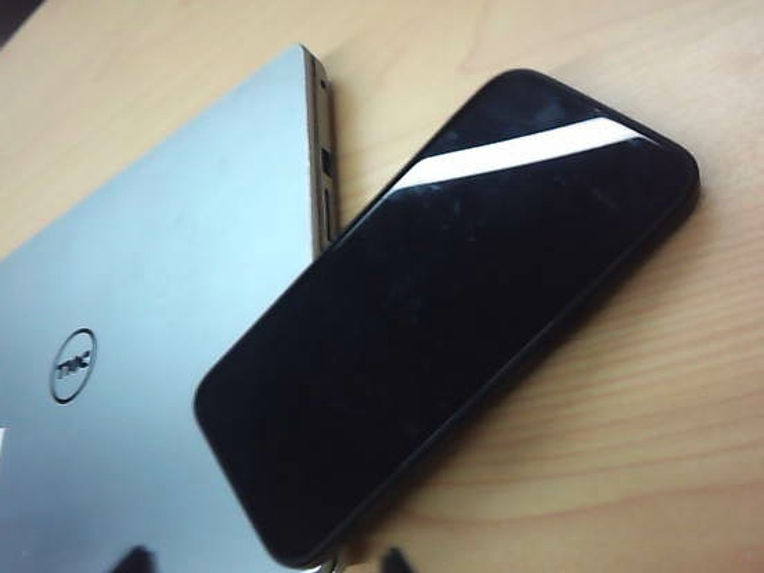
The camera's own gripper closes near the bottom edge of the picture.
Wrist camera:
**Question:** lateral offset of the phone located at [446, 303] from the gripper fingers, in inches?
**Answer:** 1.6 inches right, approximately.

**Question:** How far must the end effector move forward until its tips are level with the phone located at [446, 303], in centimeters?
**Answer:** 10.3 centimeters from the fingertips.

